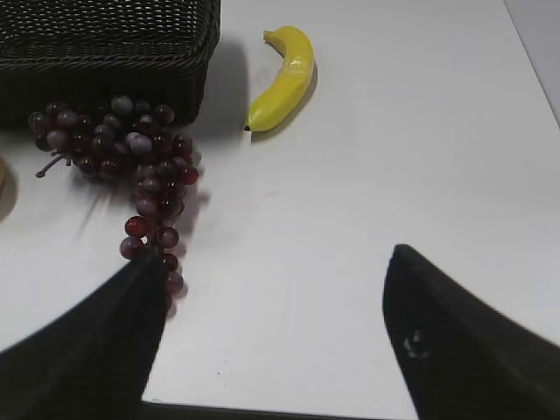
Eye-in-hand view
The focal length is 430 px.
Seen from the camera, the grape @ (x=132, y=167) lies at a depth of 371mm.
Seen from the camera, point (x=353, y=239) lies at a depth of 379mm.
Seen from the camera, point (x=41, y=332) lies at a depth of 79mm.
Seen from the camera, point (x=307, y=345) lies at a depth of 326mm.
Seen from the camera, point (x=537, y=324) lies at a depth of 333mm.
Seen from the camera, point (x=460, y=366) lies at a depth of 78mm.
